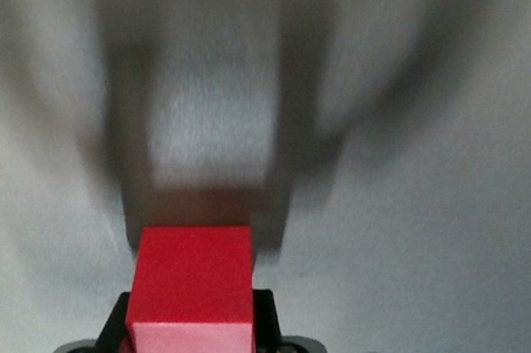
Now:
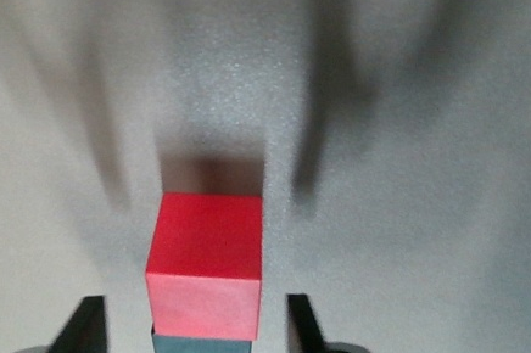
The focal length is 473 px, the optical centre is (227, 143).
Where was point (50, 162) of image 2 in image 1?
[37, 296]
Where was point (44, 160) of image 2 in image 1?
[32, 294]
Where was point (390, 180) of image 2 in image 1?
[330, 319]
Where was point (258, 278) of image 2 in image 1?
moved
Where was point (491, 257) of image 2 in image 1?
out of view
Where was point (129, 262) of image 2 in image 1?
out of view
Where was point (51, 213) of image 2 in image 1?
[30, 332]
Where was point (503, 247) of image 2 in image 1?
out of view
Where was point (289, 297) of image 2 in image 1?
on the gripper
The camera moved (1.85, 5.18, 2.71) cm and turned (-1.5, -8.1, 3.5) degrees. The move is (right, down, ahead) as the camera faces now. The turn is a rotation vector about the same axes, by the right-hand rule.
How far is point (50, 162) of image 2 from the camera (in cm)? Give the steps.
In image 1: (37, 296)
Lens distortion: small
Without the rotation = (37, 296) rotated by (1.5, 8.1, -3.5) degrees = (121, 285)
Shift in y = 285 - 162 = 123 px
Pixels from centre = 285 - 143 = 142 px
Depth = (focal length * move down - pixels from centre * move ahead) / shift = (473 * 5.18 - 142 * 2.71) / 123 = (2450.14 - 384.82) / 123 = 2065.32 / 123 = 16.8 cm
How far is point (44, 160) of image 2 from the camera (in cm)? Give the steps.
In image 1: (32, 294)
Lens distortion: small
Without the rotation = (32, 294) rotated by (1.5, 8.1, -3.5) degrees = (116, 283)
Shift in y = 283 - 160 = 123 px
Pixels from centre = 283 - 143 = 140 px
Depth = (focal length * move down - pixels from centre * move ahead) / shift = (473 * 5.18 - 140 * 2.71) / 123 = (2450.14 - 379.4) / 123 = 2070.74 / 123 = 16.8 cm
